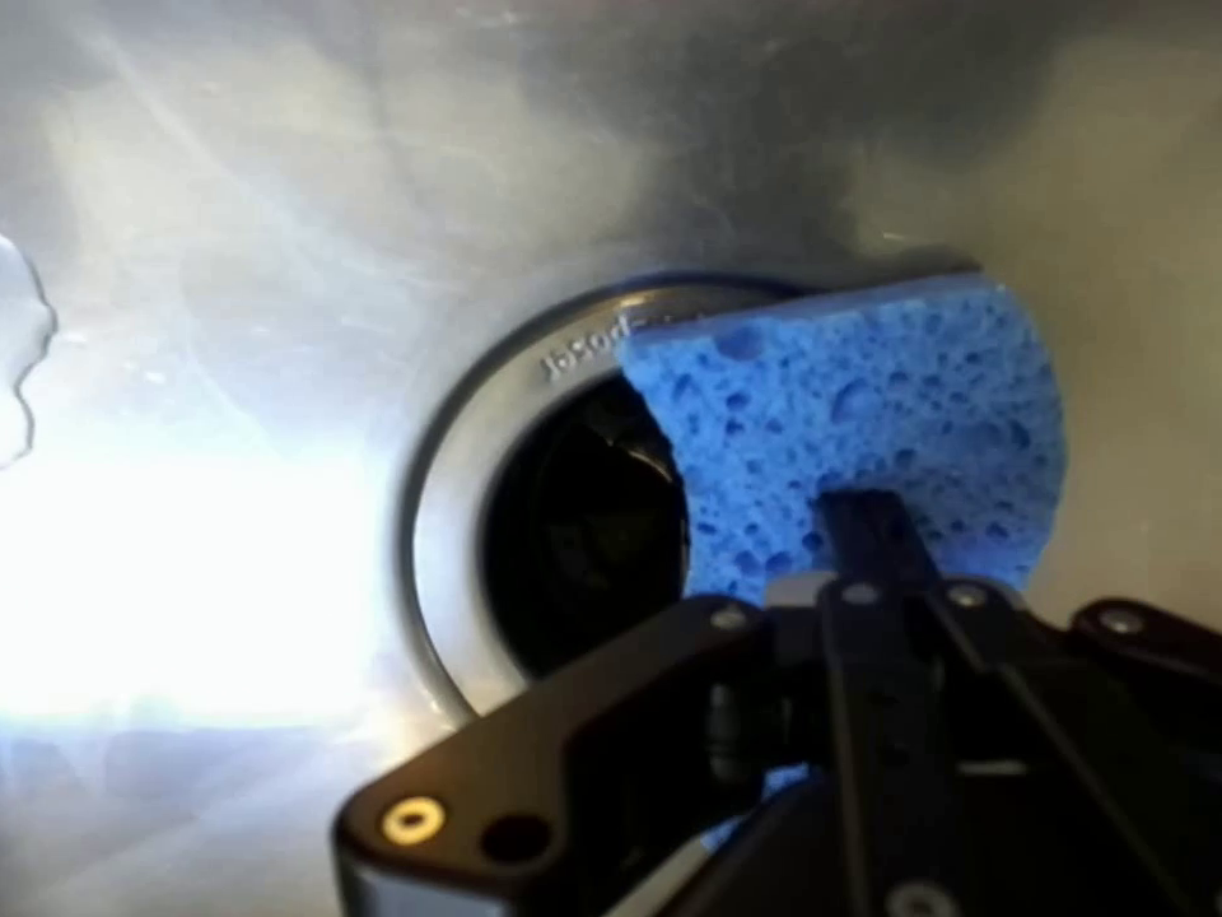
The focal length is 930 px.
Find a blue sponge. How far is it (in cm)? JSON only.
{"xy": [880, 386], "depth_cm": 15.7}
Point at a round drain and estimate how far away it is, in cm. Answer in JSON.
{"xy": [546, 501], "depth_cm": 20.9}
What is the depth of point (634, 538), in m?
0.219
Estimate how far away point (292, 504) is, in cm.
17.8
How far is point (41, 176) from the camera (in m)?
0.155
